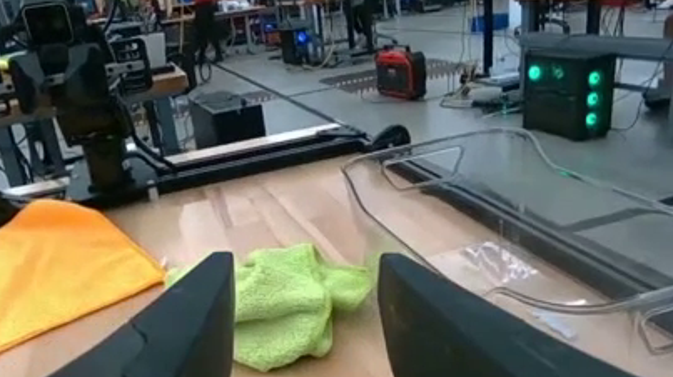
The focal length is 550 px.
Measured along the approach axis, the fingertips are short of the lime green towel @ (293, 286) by 26 cm.
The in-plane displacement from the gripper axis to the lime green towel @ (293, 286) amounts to 1 cm right and 15 cm down.
